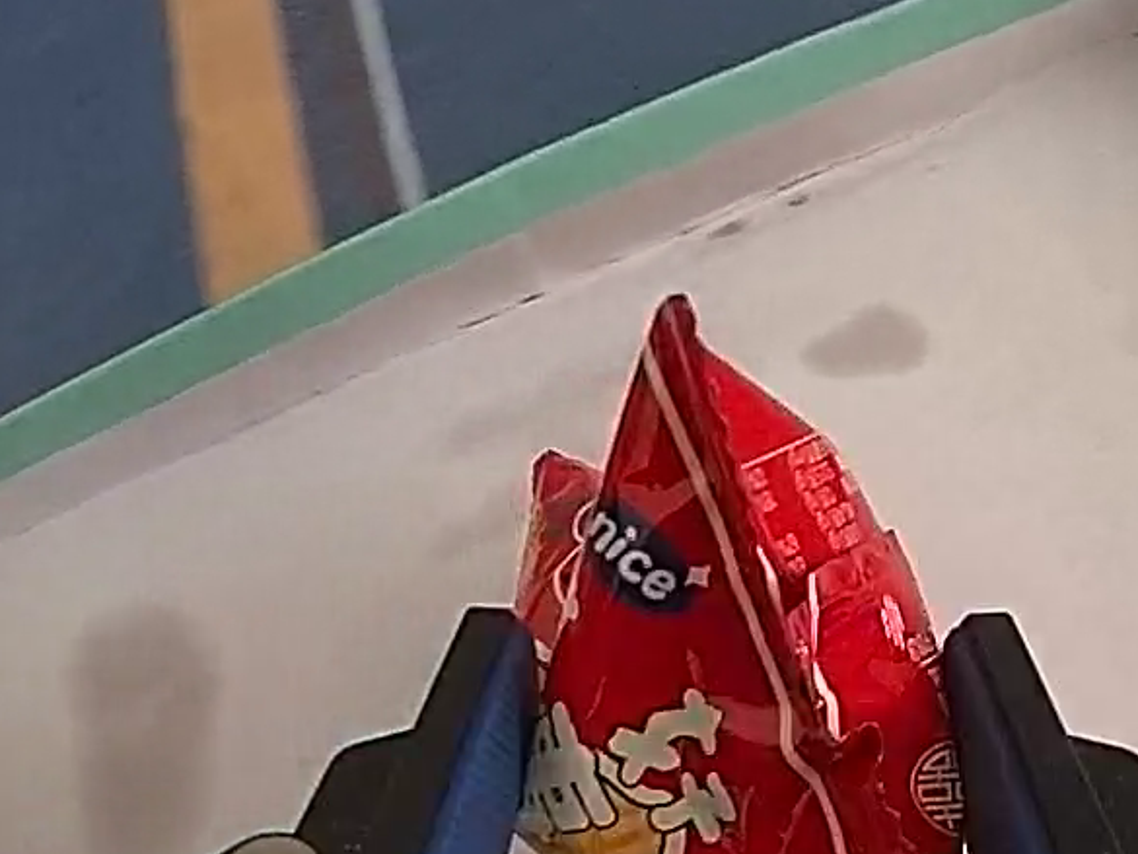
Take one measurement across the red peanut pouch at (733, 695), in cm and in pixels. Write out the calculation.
Actual size: about 3.7 cm
Edges: (534, 734), (941, 656)
Size in pixels = sqrt((941 - 534)^2 + (734 - 656)^2) = 414 px
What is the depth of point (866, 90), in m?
0.188
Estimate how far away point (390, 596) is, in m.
0.183
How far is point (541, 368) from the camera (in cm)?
19.4
